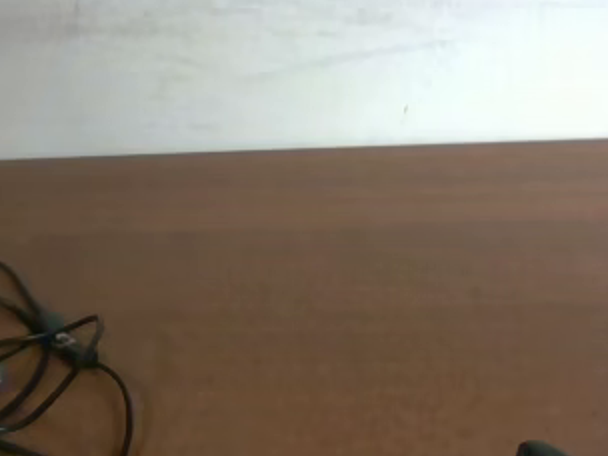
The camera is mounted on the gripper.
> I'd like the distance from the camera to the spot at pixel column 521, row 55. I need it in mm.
606
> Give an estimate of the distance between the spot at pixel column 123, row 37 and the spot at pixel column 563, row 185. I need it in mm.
391
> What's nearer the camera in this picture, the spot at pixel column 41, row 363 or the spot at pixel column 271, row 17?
spot at pixel column 41, row 363
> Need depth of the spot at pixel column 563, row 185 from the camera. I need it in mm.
562
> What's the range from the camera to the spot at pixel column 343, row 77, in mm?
599
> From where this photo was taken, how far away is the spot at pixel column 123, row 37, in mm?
559
